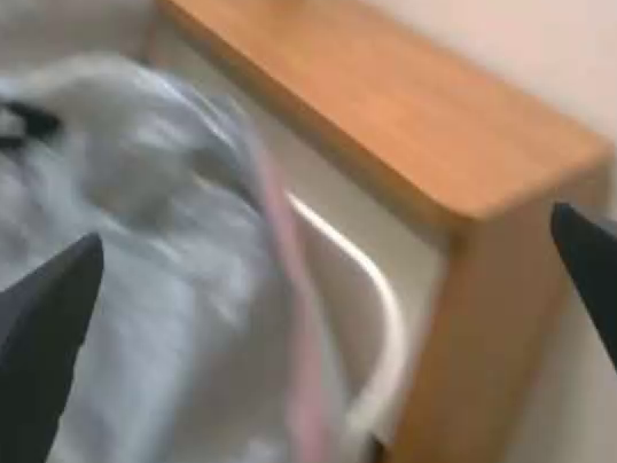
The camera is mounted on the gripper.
which farther pixel 63,111 or pixel 356,151	pixel 356,151
pixel 356,151–pixel 537,218 distance	16.9 cm
distance from pixel 418,124 to pixel 12,94	30.9 cm
pixel 537,218 depth estimate	47.0 cm
pixel 418,124 depth	47.3 cm
depth at pixel 419,112	49.4 cm
pixel 12,94 camera distance	31.6 cm
Distance (pixel 63,111, pixel 419,112)	29.7 cm
